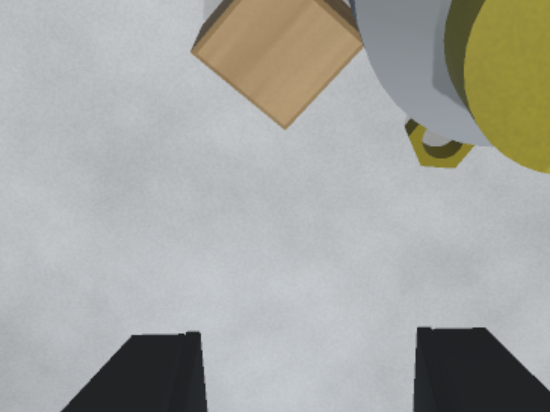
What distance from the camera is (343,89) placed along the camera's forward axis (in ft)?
0.662

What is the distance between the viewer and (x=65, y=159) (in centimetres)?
21.2

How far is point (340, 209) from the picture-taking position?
218 mm

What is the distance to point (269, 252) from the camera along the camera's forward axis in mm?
225

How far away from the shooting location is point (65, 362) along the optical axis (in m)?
0.244

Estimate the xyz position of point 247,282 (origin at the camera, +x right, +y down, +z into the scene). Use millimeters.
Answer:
(-8, 23, 230)

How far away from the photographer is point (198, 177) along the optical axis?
214mm

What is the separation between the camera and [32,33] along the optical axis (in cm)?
19.7

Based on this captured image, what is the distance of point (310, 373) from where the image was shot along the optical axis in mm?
245

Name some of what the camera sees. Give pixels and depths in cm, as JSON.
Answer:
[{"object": "nut", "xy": [435, 154], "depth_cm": 20.3}, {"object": "block", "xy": [278, 36], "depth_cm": 16.7}]

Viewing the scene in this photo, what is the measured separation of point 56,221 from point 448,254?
11.5 cm

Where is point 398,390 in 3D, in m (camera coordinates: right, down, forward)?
(0.040, 0.060, 0.247)
